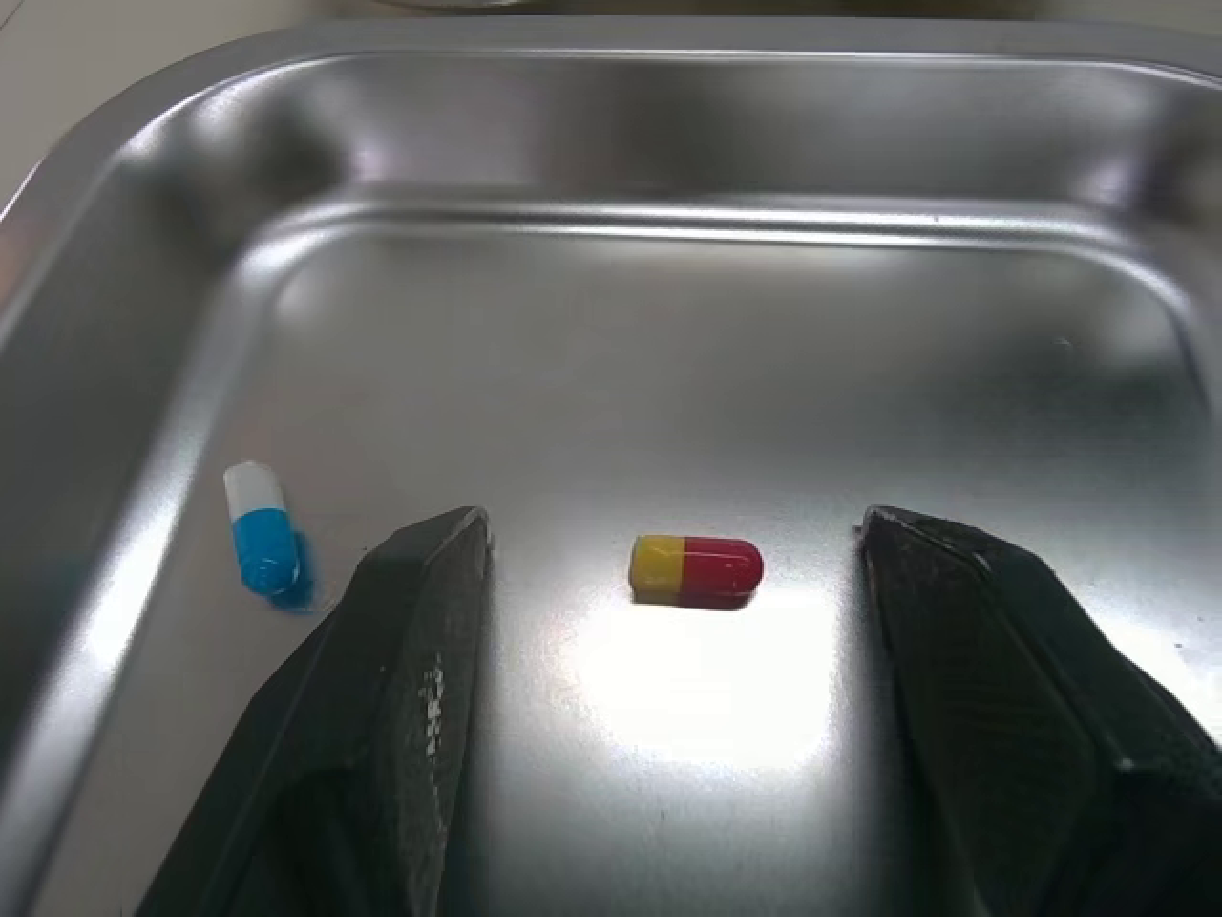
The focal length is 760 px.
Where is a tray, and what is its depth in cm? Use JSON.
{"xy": [604, 281], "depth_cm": 12.8}
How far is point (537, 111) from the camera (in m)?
0.130
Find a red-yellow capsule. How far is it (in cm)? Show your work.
Pixel: (680, 572)
Endpoints: (630, 567), (760, 574)
Size in the image = sqrt((760 - 630)^2 + (574 - 567)^2) = 130 px
Real size: about 1.7 cm
Distance from the camera = focal length * real size / size in the image = 760 * 1.7 / 130 = 9.9 cm
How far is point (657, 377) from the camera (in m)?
0.118
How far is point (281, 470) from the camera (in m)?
0.112
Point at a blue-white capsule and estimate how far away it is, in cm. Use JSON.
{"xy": [264, 543], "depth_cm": 9.8}
